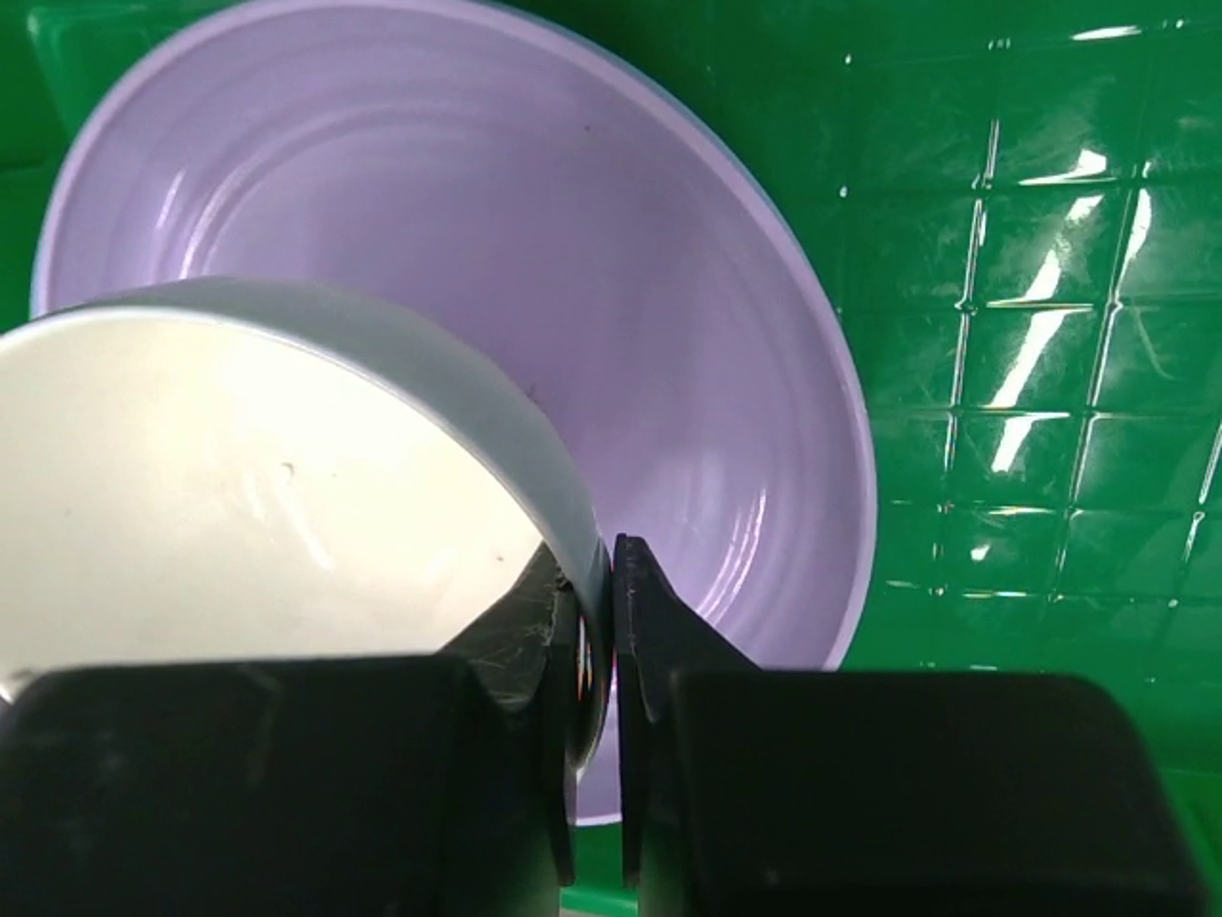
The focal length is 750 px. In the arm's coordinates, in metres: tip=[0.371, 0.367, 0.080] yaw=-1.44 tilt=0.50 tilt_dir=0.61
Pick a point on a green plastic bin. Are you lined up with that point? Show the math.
Green plastic bin: pixel (1032, 287)
Spot straight below the gripper: (640, 471)
Offset right in the picture ≈ 0.083 m
Offset up in the picture ≈ 0.046 m
Picture right, in the arm's axes = (cos(yaw), sin(yaw)) = (cos(-1.44), sin(-1.44)) = (0.130, -0.991)
Picture up, in the arm's axes = (-sin(yaw), cos(yaw)) = (0.991, 0.130)
Move = offset right × picture right + offset up × picture up = 0.083 × (0.130, -0.991) + 0.046 × (0.991, 0.130) = (0.056, -0.076) m
New position = tip + move = (0.371, 0.367) + (0.056, -0.076) = (0.427, 0.291) m
Length of the move = √(0.056² + (-0.076)²) = 0.094 m
Lined up (within 0.02 m)? 0.094 ≥ 0.02, so no
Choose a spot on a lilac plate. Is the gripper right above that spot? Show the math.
Lilac plate: pixel (631, 249)
Spot straight below the gripper: (640, 471)
Offset right in the picture ≈ -0.002 m
Offset up in the picture ≈ 0.053 m
Picture right, in the arm's axes = (cos(yaw), sin(yaw)) = (cos(-1.44), sin(-1.44)) = (0.130, -0.991)
Picture up, in the arm's axes = (-sin(yaw), cos(yaw)) = (0.991, 0.130)
Move = offset right × picture right + offset up × picture up = -0.002 × (0.130, -0.991) + 0.053 × (0.991, 0.130) = (0.052, 0.009) m
New position = tip + move = (0.371, 0.367) + (0.052, 0.009) = (0.423, 0.376) m
Length of the move = √(0.052² + 0.009²) = 0.053 m
Lined up (within 0.02 m)? 0.053 ≥ 0.02, so no
